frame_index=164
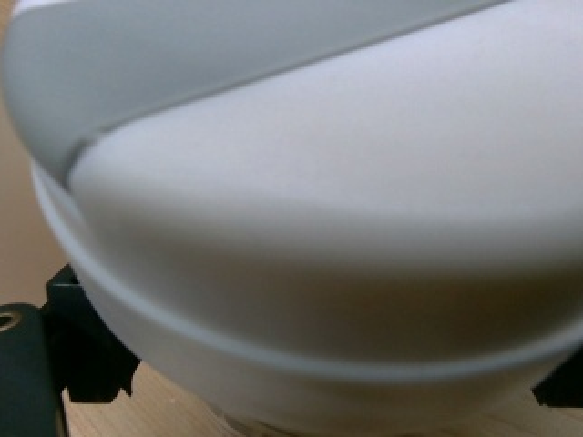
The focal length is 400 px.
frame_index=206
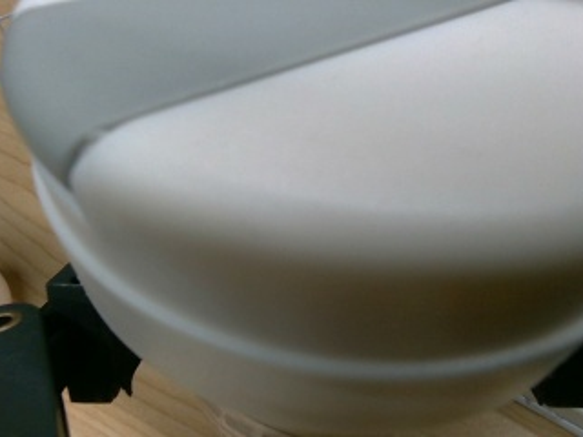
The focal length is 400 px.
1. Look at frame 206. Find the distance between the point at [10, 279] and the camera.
I'd estimate 18.7 centimeters.
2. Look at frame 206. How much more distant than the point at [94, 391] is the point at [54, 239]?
Estimated 12.9 centimeters.
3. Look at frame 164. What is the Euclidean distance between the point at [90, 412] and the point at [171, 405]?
Best guess: 2.6 centimeters.
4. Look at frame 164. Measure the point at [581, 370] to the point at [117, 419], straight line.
I'd say 12.4 centimeters.
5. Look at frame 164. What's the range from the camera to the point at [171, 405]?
Roughly 12.6 centimeters.
